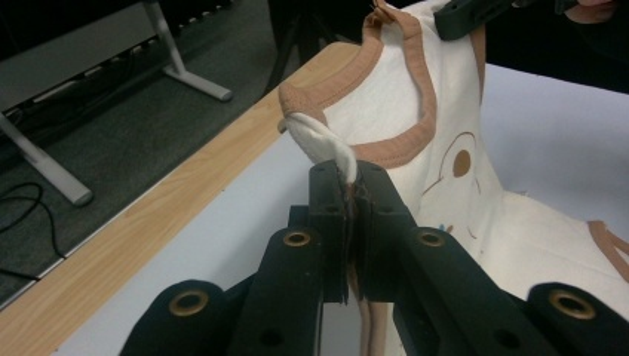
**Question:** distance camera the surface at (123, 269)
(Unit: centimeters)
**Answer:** 33.3 cm.

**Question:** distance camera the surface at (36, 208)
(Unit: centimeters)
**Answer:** 120.6 cm.

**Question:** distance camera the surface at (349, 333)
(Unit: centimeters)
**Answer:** 25.7 cm.

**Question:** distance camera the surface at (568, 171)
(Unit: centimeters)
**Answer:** 34.8 cm.

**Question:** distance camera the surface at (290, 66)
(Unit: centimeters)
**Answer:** 165.1 cm.

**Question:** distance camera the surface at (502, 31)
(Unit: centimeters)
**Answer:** 57.3 cm.

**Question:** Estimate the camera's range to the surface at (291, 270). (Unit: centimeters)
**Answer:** 6.4 cm.

